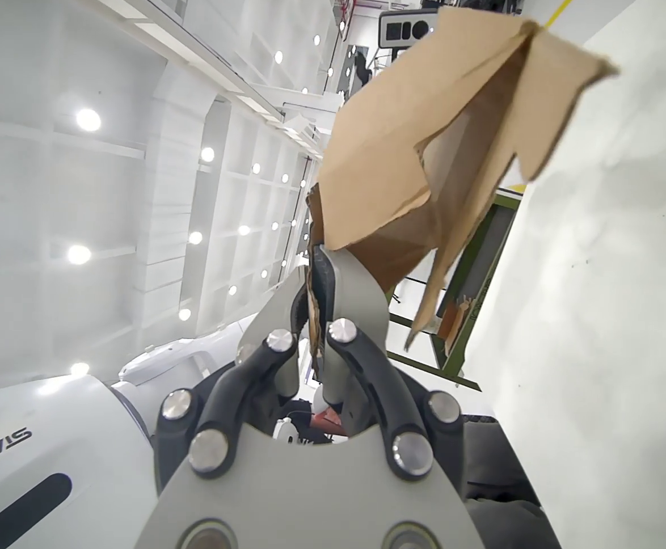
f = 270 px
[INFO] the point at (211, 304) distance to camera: 227.5in
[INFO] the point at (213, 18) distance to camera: 148.2in
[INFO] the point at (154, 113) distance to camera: 149.6in
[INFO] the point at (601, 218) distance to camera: 11.8in
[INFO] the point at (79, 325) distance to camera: 145.9in
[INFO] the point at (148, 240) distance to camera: 159.9in
